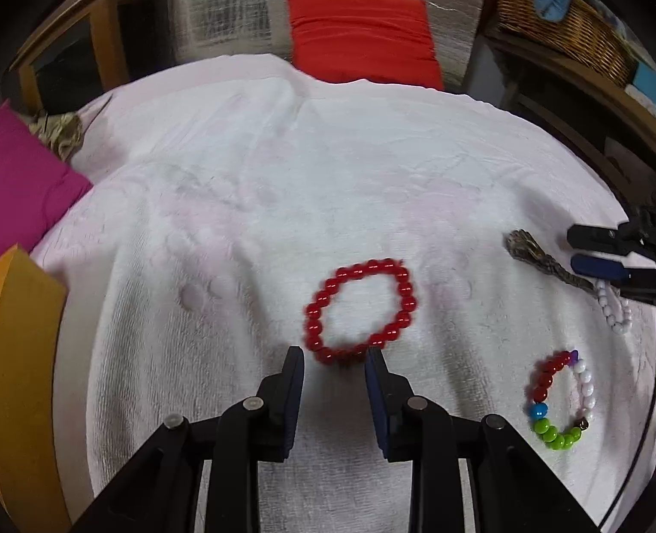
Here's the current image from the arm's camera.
Euclidean point (x=282, y=167)–the white towel at (x=246, y=207) - 55 mm
more remote of point (x=397, y=350) and the white towel at (x=246, y=207) - the white towel at (x=246, y=207)
distance between point (x=222, y=242) and point (x=303, y=414) - 110 mm
more distant: point (x=282, y=167) or point (x=222, y=242) - point (x=282, y=167)
farther target (point (x=303, y=414), point (x=399, y=248)) - point (x=399, y=248)
point (x=377, y=354) depth estimate - 106 mm
point (x=377, y=354)–point (x=399, y=248) distance - 71 mm
